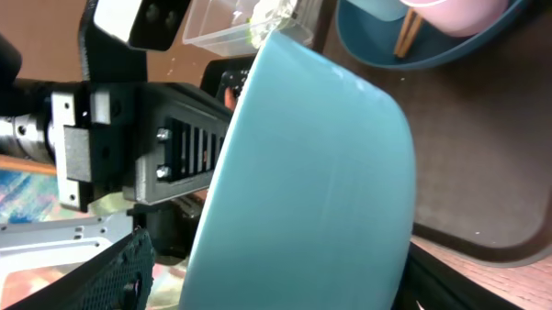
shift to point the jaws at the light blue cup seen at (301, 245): 10 millimetres right, 25 millimetres up
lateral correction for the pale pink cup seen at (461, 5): Right
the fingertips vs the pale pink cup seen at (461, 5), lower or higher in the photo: Lower
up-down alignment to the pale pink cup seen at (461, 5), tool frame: 73 millimetres up
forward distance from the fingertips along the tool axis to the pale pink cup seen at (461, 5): 195 millimetres
